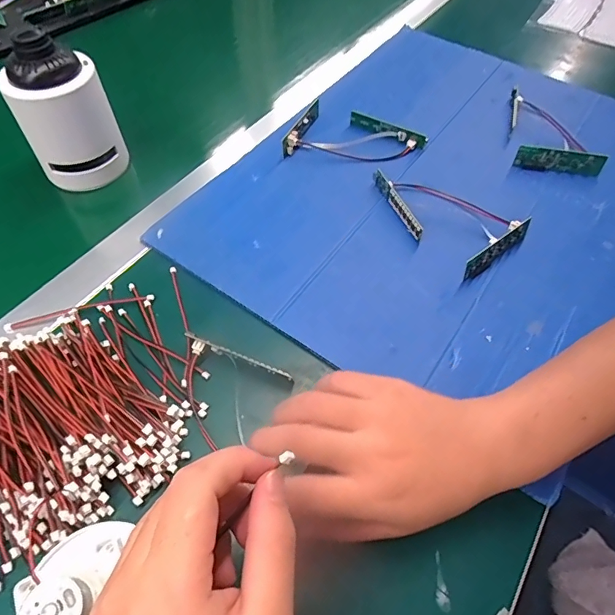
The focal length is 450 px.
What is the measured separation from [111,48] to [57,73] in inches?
36.27

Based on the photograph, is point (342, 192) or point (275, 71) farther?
point (275, 71)

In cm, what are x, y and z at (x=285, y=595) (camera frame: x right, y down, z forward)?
(-0.8, 10.2, 16.0)

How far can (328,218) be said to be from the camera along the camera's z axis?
40.6 cm

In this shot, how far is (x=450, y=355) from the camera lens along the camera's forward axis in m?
0.331

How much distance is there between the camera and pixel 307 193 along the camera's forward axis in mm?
419

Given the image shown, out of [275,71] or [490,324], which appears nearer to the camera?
[490,324]

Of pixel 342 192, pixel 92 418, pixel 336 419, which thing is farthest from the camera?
pixel 342 192

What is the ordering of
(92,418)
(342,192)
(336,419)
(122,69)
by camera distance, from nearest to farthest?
(336,419) < (92,418) < (342,192) < (122,69)

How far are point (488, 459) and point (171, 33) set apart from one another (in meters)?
1.225

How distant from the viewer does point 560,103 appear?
50.2 centimetres

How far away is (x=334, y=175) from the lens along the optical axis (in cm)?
43.3

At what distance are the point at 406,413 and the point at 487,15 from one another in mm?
638

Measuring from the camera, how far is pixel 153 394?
1.006 feet

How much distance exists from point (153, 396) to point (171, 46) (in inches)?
43.96

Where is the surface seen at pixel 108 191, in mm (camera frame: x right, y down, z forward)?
(-206, -120, 467)

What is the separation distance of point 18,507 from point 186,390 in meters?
0.112

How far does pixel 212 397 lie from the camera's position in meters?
0.312

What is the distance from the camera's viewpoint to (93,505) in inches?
10.41

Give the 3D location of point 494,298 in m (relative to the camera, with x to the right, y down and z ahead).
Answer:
(0.149, -0.007, 0.359)

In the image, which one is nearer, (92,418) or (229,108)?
(92,418)

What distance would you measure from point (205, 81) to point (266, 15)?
25.1 centimetres

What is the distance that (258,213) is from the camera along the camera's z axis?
1.332 feet
